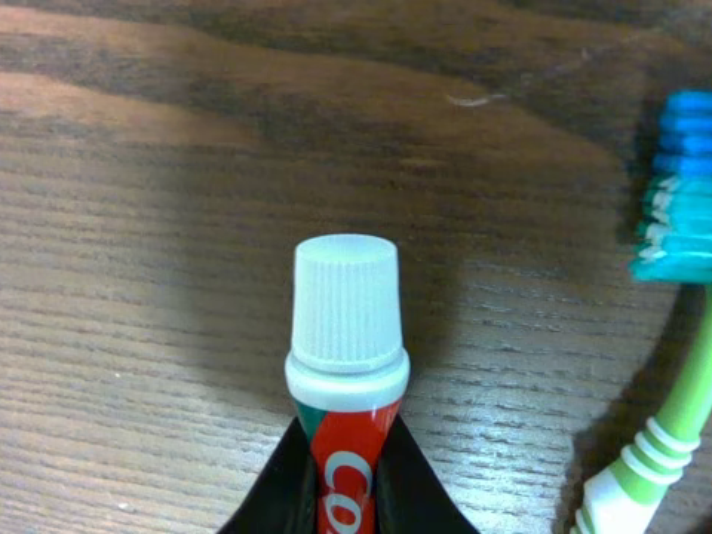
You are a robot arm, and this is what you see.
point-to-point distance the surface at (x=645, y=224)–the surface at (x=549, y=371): 3.1 cm.
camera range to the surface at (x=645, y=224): 8.0 cm.
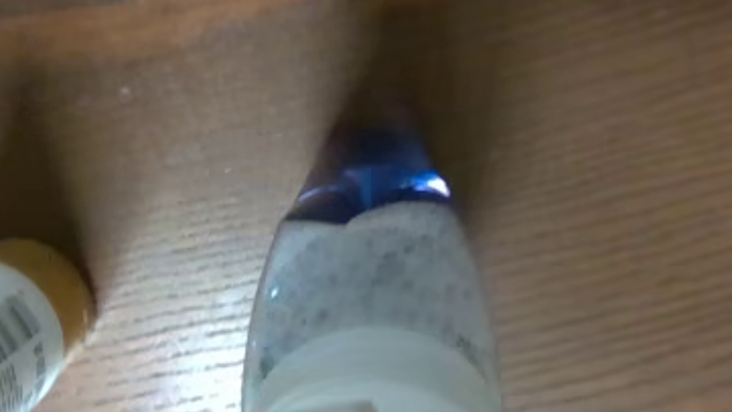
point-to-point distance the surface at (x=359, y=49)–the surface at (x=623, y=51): 7.9 cm.
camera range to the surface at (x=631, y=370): 22.2 cm.
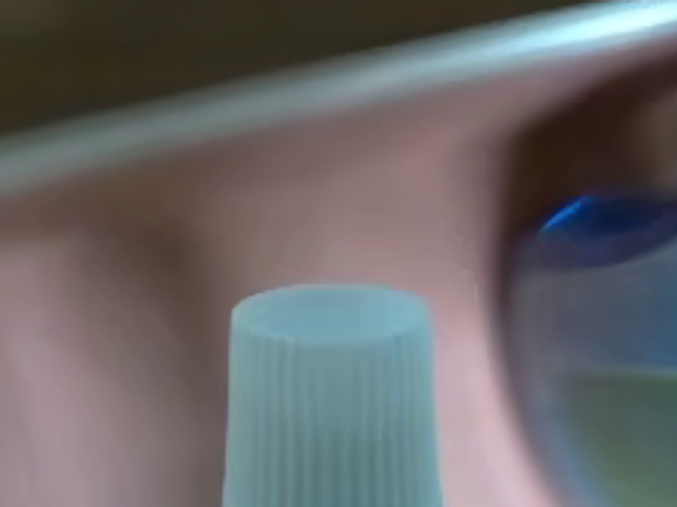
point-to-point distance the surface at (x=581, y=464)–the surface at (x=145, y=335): 9.7 cm.
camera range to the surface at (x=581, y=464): 19.3 cm.
